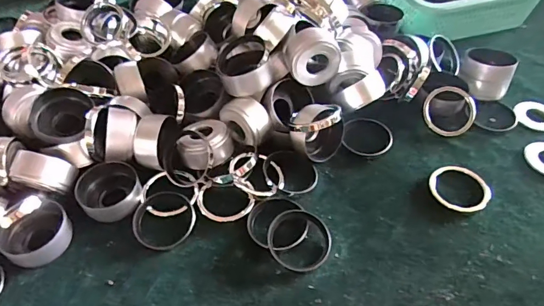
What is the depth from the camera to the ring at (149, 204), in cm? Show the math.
Edge pixels: (131, 221), (196, 221)
True size parallel to the image plane: about 7.3 cm
Size in the image = 196 - 131 = 65 px
Focal length: about 420 px
Distance = focal length * true size / size in the image = 420 * 7.3 / 65 = 47.2 cm
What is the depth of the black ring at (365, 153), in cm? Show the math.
Edge pixels: (342, 139), (393, 138)
True size parallel to the image plane: about 6.8 cm
Size in the image = sqrt((393 - 342)^2 + (139 - 138)^2) = 51 px
Distance = focal length * true size / size in the image = 420 * 6.8 / 51 = 56.0 cm
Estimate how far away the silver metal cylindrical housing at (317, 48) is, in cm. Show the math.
Edge pixels: (313, 26), (313, 86)
True size parallel to the image plane: about 7.8 cm
Size in the image = 86 - 26 = 60 px
Distance = focal length * true size / size in the image = 420 * 7.8 / 60 = 54.6 cm
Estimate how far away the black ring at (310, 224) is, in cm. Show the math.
Edge pixels: (266, 241), (332, 241)
True size parallel to the image plane: about 7.0 cm
Size in the image = 332 - 266 = 66 px
Distance = focal length * true size / size in the image = 420 * 7.0 / 66 = 44.5 cm
